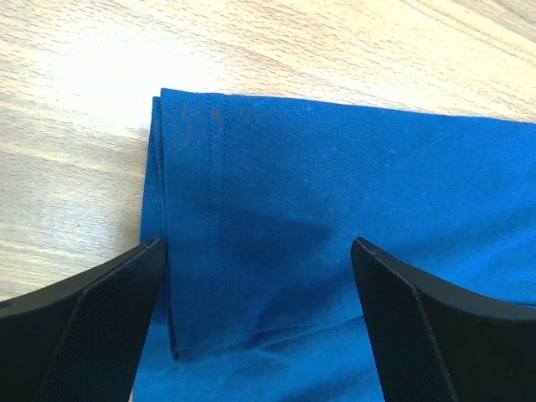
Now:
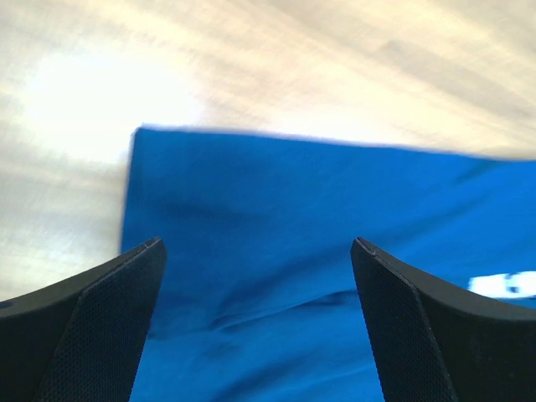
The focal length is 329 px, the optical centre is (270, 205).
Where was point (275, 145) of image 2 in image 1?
[333, 115]
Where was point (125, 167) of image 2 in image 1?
[146, 143]
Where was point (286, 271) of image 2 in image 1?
[343, 275]
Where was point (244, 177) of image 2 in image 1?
[294, 156]
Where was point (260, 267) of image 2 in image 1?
[312, 270]
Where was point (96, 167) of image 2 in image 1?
[110, 143]
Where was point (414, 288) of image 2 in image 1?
on the gripper
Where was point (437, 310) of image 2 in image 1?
on the gripper
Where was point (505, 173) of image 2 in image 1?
out of view
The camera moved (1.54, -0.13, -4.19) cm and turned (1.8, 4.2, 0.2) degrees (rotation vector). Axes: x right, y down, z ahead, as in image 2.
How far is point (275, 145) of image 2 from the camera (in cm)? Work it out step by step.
Match in image 1: (333, 115)
Lens distortion: small
Corrected for the turn = (333, 115) rotated by (-1.8, -4.2, -0.2) degrees = (308, 127)
Parallax in x = 308 - 275 = 33 px
Pixels from centre = 308 - 270 = 38 px
Depth = (focal length * move right - pixels from centre * move ahead) / parallax = (329 * 1.54 - 38 * (-4.19)) / 33 = (506.66 - (-159.22)) / 33 = 665.88 / 33 = 20.2 cm
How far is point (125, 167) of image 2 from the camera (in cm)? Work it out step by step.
Match in image 1: (146, 143)
Lens distortion: small
Corrected for the turn = (146, 143) rotated by (-1.8, -4.2, -0.2) degrees = (118, 152)
Parallax in y = 152 - 167 = -15 px
Pixels from centre = 152 - 205 = -53 px
Depth = (focal length * move down - pixels from centre * move ahead) / parallax = (329 * (-0.13) - (-53) * (-4.19)) / (-15) = (-42.77 - 222.07) / (-15) = -264.84 / (-15) = 17.7 cm
